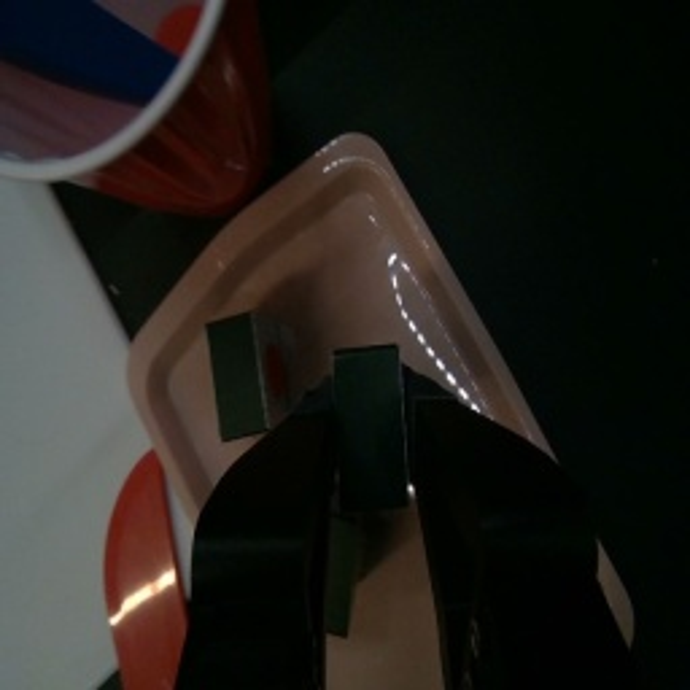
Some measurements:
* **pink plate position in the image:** (297, 257)
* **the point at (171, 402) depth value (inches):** 8.0
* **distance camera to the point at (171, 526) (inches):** 7.9
